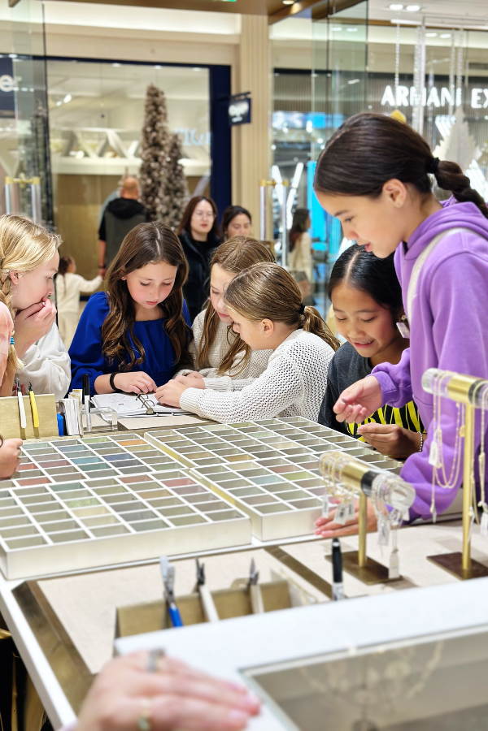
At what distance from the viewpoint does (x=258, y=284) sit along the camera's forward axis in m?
2.50

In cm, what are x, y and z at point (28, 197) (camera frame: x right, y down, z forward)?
(-133, -104, 493)

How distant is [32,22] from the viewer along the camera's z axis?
4758 mm

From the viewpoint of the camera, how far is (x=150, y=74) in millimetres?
8422

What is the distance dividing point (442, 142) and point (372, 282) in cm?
532

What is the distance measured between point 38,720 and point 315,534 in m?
0.73

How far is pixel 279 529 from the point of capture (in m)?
1.36

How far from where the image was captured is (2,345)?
2000mm

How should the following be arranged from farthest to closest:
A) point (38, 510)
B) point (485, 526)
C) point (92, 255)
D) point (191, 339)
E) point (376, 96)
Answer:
1. point (92, 255)
2. point (376, 96)
3. point (191, 339)
4. point (38, 510)
5. point (485, 526)

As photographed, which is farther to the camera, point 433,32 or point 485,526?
point 433,32

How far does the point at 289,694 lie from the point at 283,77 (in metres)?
8.29

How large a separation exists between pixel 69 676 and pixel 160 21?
26.7 feet

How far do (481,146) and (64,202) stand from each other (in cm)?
423

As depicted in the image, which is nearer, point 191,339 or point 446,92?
point 191,339

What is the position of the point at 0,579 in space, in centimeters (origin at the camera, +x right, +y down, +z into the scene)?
(-37, 33, 123)

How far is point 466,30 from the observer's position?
6.86m

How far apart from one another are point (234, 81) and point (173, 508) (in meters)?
7.86

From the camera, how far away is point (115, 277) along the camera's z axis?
3.04 meters

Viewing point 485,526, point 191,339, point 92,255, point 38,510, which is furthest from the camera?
point 92,255

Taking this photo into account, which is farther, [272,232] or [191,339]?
[272,232]

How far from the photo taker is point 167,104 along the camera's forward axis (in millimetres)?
8609

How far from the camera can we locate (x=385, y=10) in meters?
6.48

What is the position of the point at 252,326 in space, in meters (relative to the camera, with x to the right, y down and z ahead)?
(0.03, -0.12, 2.51)
